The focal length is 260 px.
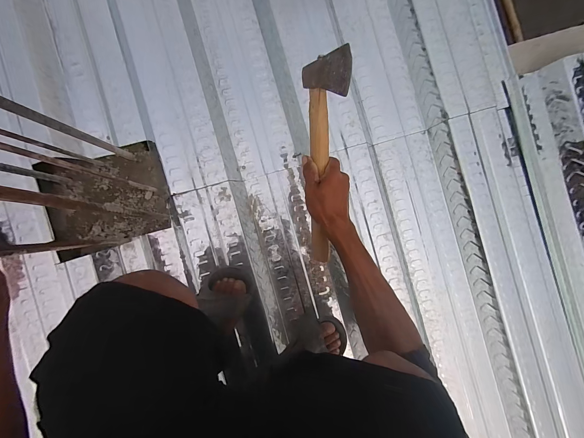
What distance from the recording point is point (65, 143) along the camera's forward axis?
0.574 meters

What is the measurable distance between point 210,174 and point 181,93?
192mm

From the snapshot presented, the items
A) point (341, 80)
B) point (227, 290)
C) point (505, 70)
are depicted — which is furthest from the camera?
point (505, 70)

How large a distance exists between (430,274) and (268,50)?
2.247ft

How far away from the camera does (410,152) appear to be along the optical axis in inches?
26.22

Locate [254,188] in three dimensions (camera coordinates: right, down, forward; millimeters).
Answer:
(-91, -76, 645)

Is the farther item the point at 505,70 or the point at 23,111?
the point at 505,70

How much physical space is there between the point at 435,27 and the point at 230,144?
556 millimetres

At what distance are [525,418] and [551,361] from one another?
0.152 m

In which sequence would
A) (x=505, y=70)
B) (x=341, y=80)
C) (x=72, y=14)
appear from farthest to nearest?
(x=505, y=70) > (x=72, y=14) > (x=341, y=80)

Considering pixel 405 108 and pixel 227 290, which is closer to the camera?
pixel 227 290

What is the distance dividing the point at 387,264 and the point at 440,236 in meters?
0.174

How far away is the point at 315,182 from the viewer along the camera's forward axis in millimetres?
421

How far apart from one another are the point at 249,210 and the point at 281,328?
29.7 cm

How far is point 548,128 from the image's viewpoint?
27.38 inches

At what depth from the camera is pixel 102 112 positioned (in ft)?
1.984

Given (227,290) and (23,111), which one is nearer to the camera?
(23,111)

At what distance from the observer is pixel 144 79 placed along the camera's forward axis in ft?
1.909

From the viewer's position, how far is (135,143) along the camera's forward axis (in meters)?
0.623

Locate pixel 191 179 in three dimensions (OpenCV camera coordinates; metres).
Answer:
(-0.223, -0.088, 0.586)

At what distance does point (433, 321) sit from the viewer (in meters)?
0.664

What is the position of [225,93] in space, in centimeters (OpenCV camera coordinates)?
(-16.3, -30.4, 64.3)

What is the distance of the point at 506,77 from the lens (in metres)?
0.677
